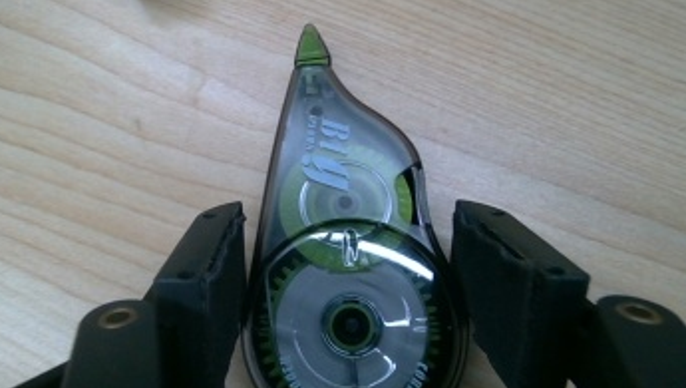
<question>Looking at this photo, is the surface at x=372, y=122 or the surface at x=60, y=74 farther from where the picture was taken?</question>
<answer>The surface at x=60, y=74</answer>
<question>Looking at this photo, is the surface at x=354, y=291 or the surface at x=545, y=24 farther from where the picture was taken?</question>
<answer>The surface at x=545, y=24</answer>
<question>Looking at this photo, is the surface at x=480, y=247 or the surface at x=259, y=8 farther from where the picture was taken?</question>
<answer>The surface at x=259, y=8</answer>
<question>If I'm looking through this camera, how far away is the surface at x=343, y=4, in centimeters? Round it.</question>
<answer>Approximately 13 cm</answer>
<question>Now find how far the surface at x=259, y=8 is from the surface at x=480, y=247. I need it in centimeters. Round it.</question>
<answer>Approximately 10 cm</answer>
